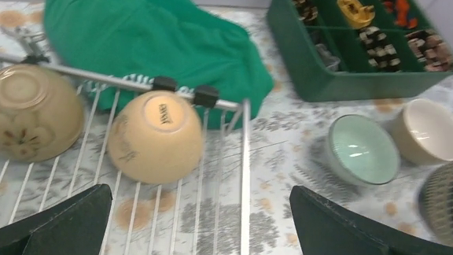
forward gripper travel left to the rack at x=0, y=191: 110 millimetres
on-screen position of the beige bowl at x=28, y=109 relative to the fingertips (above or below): above
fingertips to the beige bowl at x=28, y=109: 231 millimetres
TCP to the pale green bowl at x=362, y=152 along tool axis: 231 millimetres
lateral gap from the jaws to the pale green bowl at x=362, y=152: 249 millimetres right
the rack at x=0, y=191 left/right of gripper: left
